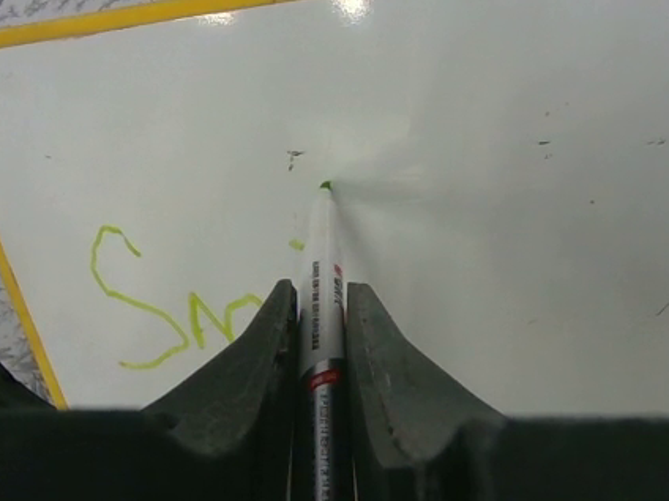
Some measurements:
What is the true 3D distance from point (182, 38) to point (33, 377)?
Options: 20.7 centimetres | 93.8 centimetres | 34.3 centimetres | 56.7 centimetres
34.3 centimetres
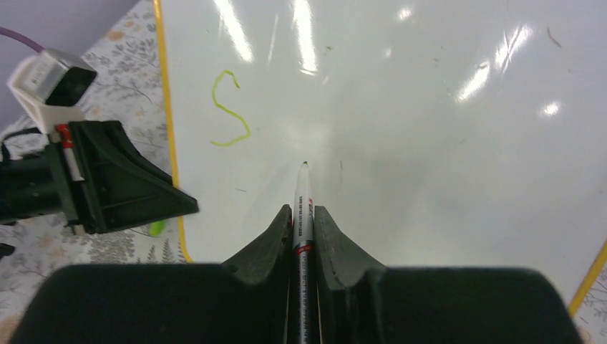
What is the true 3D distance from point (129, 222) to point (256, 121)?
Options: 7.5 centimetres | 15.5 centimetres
15.5 centimetres
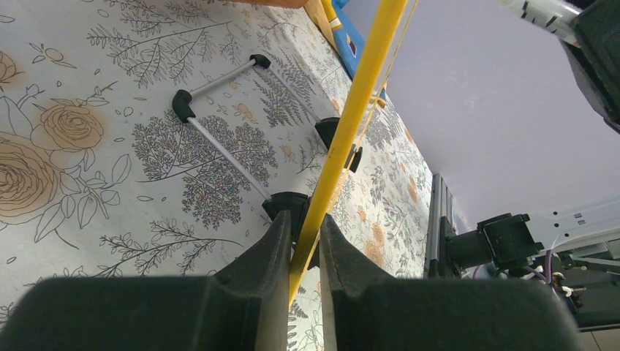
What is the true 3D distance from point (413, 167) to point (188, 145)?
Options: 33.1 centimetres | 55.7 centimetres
55.7 centimetres
